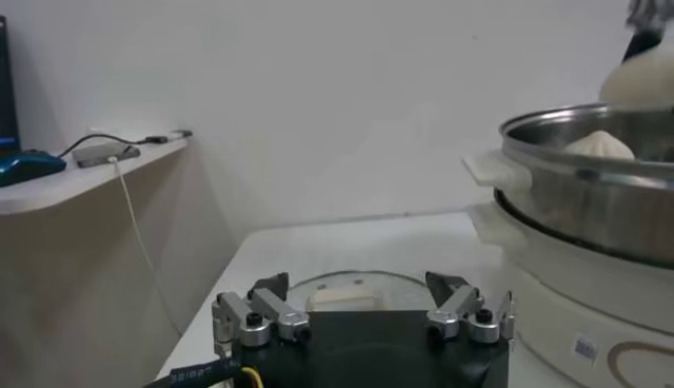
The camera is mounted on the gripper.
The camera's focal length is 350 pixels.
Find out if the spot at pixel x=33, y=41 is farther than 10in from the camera yes
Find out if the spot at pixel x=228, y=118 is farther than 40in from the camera no
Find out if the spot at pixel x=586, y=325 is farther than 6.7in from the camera yes
